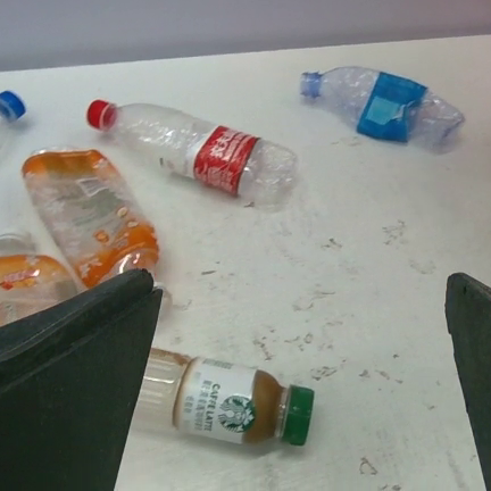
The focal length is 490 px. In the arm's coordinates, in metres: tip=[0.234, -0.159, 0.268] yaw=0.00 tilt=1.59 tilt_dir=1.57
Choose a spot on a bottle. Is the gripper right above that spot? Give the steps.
Bottle: at (185, 144)
Going straight down, the gripper lands at: (264, 485)
Offset right in the picture ≈ -0.104 m
Offset up in the picture ≈ 0.295 m
Picture right, in the arm's axes = (cos(yaw), sin(yaw)) = (cos(0.00), sin(0.00)) = (1.000, 0.000)
Picture up, in the arm's axes = (-sin(yaw), cos(yaw)) = (0.000, 1.000)
Move = offset right × picture right + offset up × picture up = -0.104 × (1.000, 0.000) + 0.295 × (0.000, 1.000) = (-0.104, 0.295) m
Goal = tip + move = (0.234, -0.159) + (-0.104, 0.295) = (0.130, 0.136) m
Distance to move = √((-0.104)² + 0.295²) = 0.313 m
Lined up (within 0.02 m)? 0.313 ≥ 0.02, so no
